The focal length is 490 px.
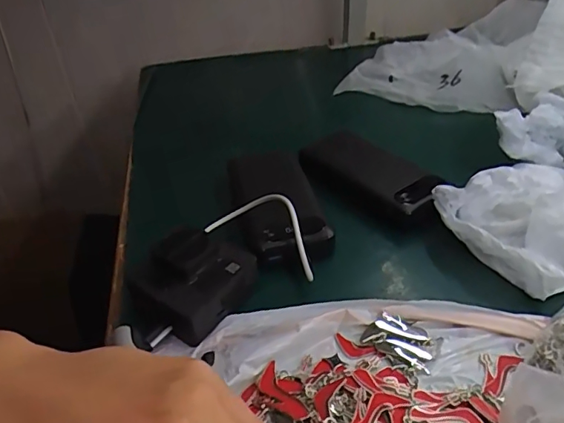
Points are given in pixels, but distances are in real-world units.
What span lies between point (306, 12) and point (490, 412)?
0.90 m

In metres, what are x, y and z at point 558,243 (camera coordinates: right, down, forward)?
(0.214, 0.025, 0.378)

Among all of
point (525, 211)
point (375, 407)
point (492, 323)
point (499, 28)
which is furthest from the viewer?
point (499, 28)

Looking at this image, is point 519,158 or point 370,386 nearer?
point 370,386

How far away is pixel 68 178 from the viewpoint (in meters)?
1.32

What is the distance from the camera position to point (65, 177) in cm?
131.7

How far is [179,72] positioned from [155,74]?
0.132ft

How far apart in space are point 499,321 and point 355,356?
10.9 centimetres

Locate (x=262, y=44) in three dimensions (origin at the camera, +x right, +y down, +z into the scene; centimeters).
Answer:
(-4.1, -34.8, 101.9)

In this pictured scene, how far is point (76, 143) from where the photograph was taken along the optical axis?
1.19 meters

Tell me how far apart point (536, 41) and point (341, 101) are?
0.26 m

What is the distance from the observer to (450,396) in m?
0.31

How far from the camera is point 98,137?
3.824ft

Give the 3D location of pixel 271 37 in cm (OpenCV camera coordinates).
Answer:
(-2.2, -36.1, 101.4)

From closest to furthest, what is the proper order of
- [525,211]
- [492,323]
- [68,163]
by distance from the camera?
1. [492,323]
2. [525,211]
3. [68,163]

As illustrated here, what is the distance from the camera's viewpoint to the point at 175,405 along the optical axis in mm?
151

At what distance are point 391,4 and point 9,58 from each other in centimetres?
70.4

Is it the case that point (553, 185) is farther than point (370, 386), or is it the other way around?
point (553, 185)

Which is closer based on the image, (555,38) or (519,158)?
(519,158)

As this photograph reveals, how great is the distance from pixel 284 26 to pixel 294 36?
0.140ft

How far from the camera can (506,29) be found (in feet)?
2.56

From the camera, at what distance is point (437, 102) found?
63.0cm

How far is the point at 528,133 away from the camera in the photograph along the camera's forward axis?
1.571ft
